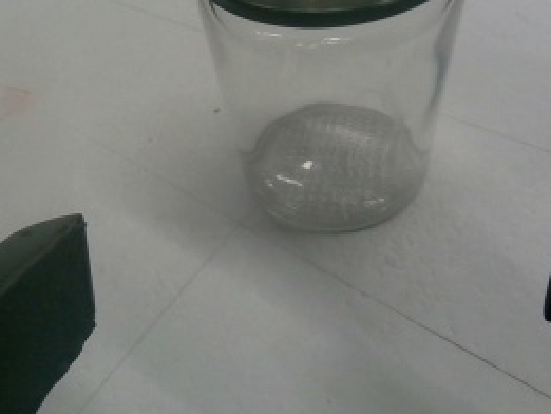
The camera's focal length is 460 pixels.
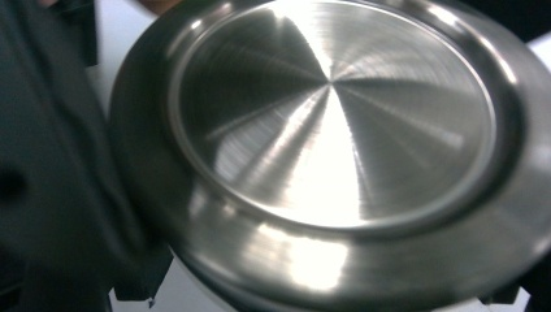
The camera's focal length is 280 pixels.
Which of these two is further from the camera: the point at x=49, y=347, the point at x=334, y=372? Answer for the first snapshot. point at x=334, y=372
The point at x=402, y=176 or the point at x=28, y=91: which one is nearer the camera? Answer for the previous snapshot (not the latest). point at x=402, y=176
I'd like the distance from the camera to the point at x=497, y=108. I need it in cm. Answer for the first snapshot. 19.9
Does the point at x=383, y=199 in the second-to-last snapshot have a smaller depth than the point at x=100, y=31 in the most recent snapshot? yes
